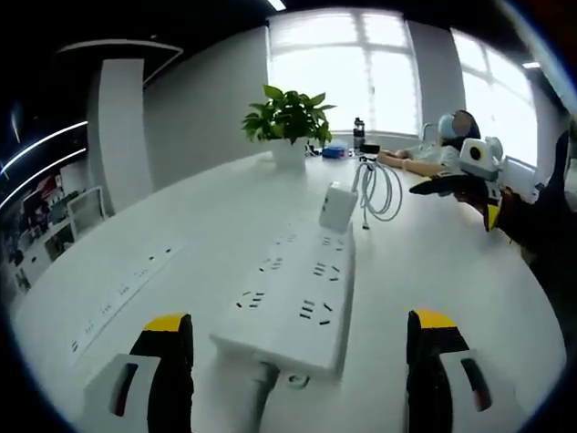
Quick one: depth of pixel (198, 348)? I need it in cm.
12.2 cm
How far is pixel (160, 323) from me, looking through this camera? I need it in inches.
3.0 in
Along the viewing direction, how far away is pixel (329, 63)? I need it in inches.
66.6 in
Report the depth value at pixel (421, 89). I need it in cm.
142.6 cm
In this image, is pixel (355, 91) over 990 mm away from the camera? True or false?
true
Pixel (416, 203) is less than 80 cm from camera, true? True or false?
true
